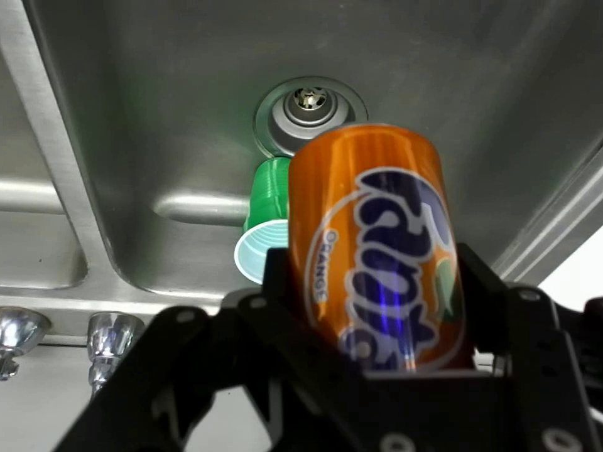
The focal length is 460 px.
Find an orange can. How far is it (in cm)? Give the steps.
Location: (372, 188)
Opposite edges: (290, 264), (454, 239)
Apparent size = √((454 − 290)² + (264 − 239)²) = 166 px
Real size ≈ 5.1 cm
Depth = focal length × real size / apparent size = 460 × 5.1 / 166 = 14.1 cm
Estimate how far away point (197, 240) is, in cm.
51.5
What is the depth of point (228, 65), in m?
0.404
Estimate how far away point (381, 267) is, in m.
0.128
